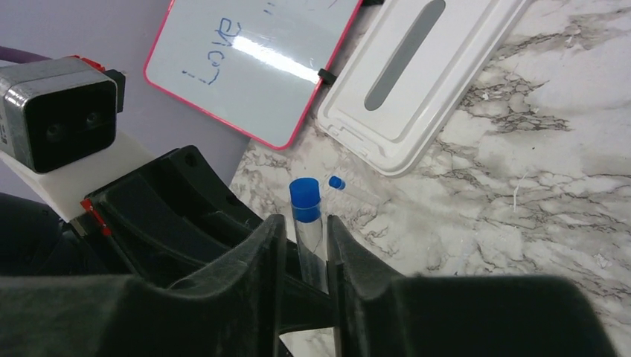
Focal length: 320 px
Operator: For an observer way out past the lid at x=419, y=57 and the blue cap at x=303, y=186, facing the camera, which would be the foreground object, the lid at x=419, y=57 or the blue cap at x=303, y=186?
Robot: the lid
Operator: Which sits closer to the frame's right border: the lid at x=419, y=57 or the blue cap at x=303, y=186?
Robot: the lid
Operator: If detections are sorted by top-left-origin y in descending order, which comes first, the blue cap at x=303, y=186 or the lid at x=419, y=57?
Robot: the blue cap
Operator: If a sensor reports each object's distance from the lens in meters, which reading would be lower, the lid at x=419, y=57 or the blue cap at x=303, y=186?
Robot: the blue cap
Operator: To approach the blue cap at x=303, y=186 from the side away from the lid at x=419, y=57, do I come in from the left or right, in the camera view?
Robot: left
Operator: Reading the image from its top edge downward, does the lid at x=419, y=57 come after the blue cap at x=303, y=186?
Robot: no
